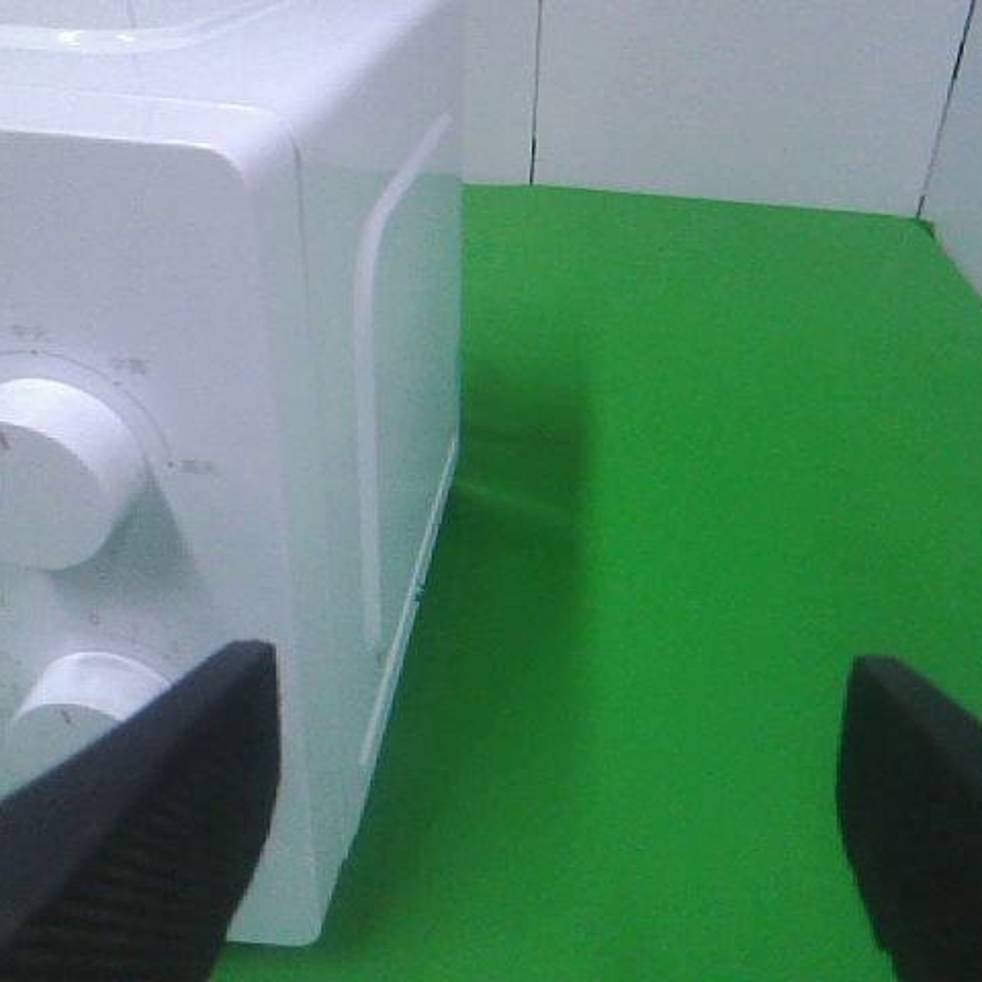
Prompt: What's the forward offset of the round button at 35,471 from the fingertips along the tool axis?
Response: 0.096 m

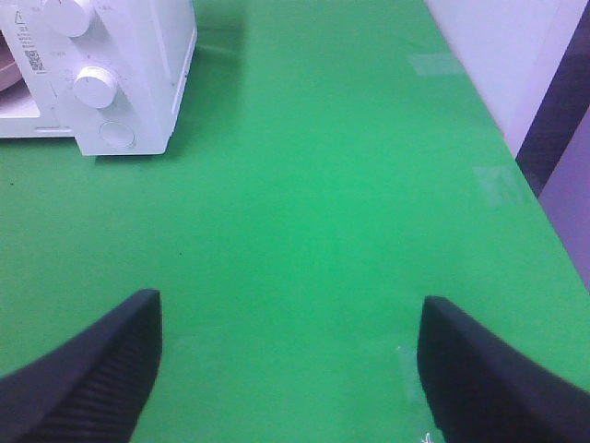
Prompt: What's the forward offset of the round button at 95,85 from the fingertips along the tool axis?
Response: 0.352 m

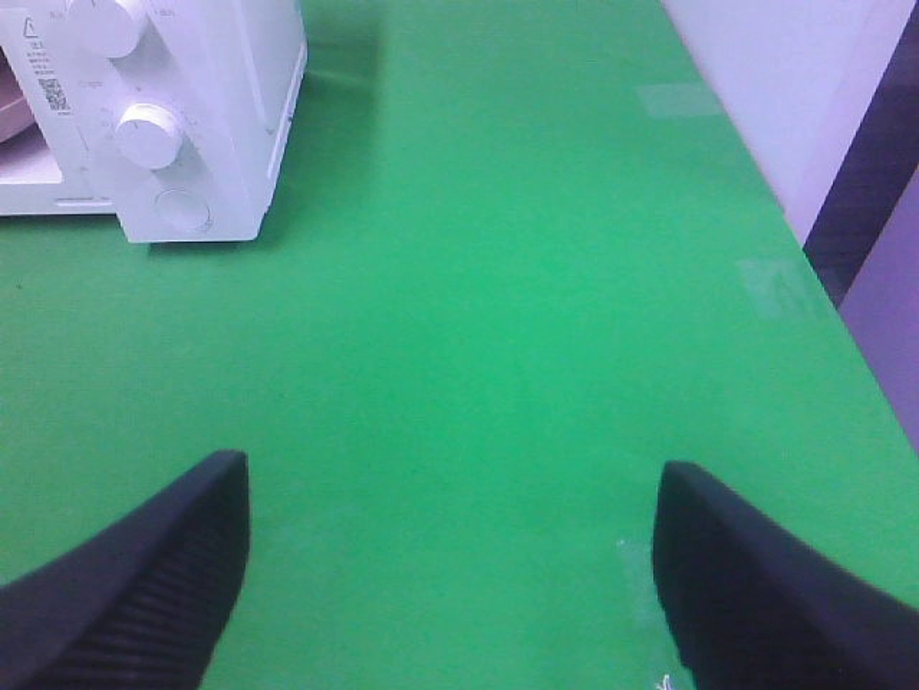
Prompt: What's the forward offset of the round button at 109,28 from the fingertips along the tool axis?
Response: 0.324 m

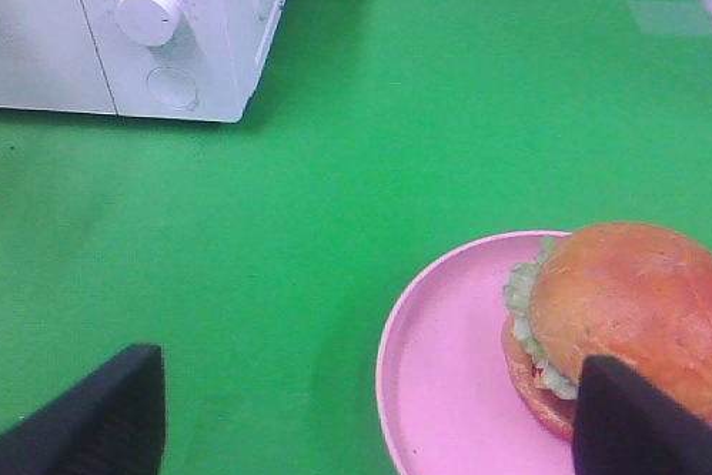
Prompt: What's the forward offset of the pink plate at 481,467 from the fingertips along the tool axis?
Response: 0.198 m

